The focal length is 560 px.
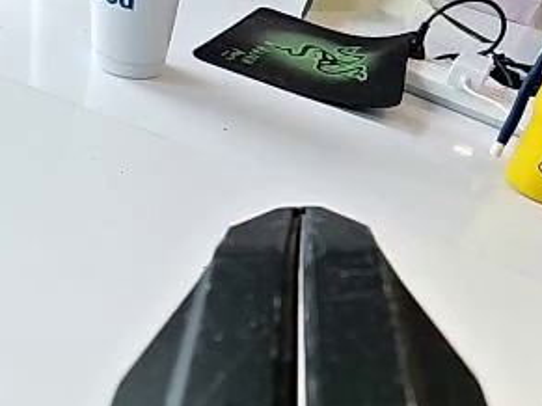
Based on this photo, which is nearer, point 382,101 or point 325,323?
point 325,323

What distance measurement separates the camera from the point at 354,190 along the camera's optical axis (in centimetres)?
45.7

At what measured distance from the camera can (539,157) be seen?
0.509 meters

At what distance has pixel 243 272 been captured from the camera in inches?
2.91

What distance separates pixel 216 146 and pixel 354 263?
1.307 ft

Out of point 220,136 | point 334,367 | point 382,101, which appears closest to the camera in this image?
point 334,367

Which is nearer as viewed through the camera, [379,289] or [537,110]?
[379,289]

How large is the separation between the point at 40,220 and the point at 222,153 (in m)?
0.161

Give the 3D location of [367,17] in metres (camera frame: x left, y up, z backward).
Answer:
(-0.157, 0.299, -0.894)

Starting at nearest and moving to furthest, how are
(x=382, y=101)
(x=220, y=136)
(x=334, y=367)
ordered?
(x=334, y=367)
(x=220, y=136)
(x=382, y=101)

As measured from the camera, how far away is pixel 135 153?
0.422 m

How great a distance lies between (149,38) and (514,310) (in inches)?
14.80

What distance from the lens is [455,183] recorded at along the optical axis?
1.676 feet

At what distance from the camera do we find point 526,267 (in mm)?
425

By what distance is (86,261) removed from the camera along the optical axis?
32.1 centimetres

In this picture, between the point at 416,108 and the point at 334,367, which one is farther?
the point at 416,108

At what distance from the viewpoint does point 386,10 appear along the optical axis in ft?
3.130

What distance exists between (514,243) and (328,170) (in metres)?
0.162

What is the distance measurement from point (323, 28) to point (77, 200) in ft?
1.799

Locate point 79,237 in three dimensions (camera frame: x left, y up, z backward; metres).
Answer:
(0.112, -0.020, -0.335)

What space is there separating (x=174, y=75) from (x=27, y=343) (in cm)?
34.5

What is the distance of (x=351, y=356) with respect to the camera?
0.062m

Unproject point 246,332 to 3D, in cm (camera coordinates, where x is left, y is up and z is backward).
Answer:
(0.3, -1.5, -6.5)
